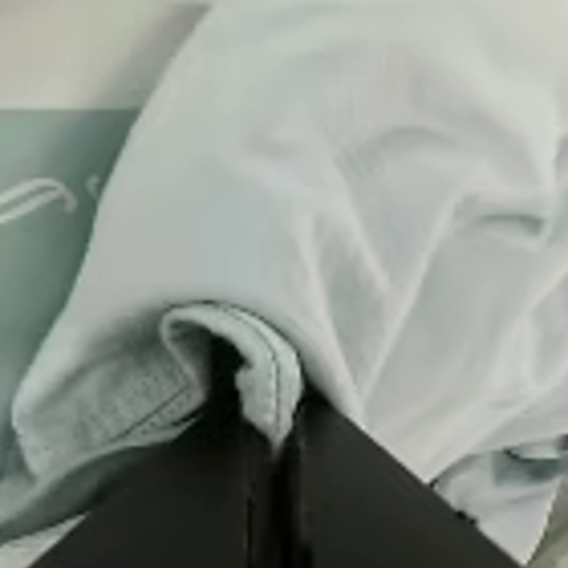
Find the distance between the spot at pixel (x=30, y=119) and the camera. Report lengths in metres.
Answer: Roughly 0.193 metres.
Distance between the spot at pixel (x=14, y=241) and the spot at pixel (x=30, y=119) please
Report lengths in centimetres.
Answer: Straight line: 2.6 centimetres.
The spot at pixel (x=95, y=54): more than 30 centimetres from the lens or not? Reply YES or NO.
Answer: NO.
